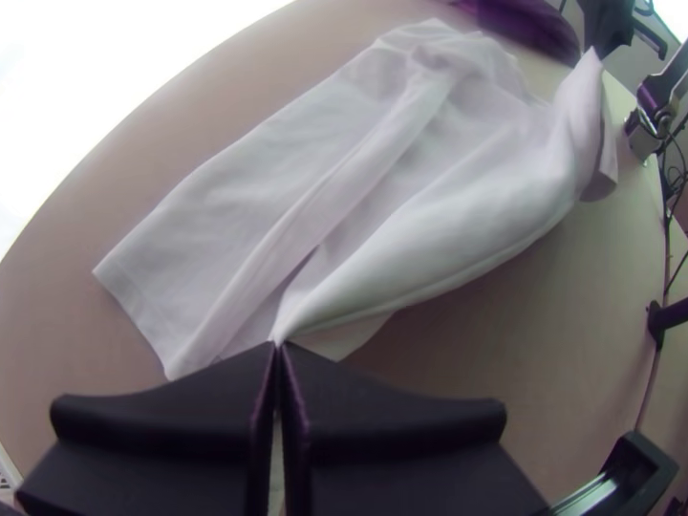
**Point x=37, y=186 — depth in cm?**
33.6

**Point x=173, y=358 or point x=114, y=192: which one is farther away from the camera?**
point x=114, y=192

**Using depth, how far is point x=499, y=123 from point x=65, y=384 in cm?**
54.2

